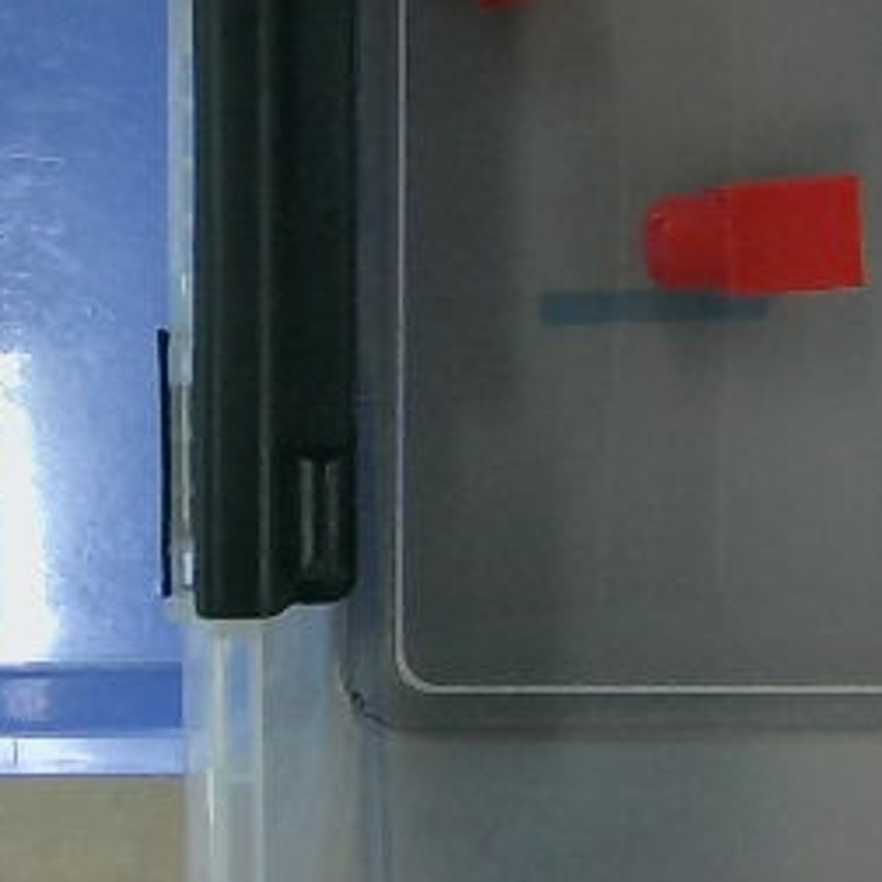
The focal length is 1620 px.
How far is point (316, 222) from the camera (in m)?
0.314
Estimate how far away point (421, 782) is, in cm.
49.0
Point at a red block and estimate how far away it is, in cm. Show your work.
Position in the image: (761, 236)
Endpoints: (645, 250), (857, 229)
Size in the image = √((857 − 645)² + (250 − 229)²) = 213 px
Actual size ≈ 5.8 cm
Distance from the camera = focal length × actual size ÷ size in the image = 1620 × 5.8 ÷ 213 = 44.1 cm
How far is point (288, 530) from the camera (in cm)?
31.4
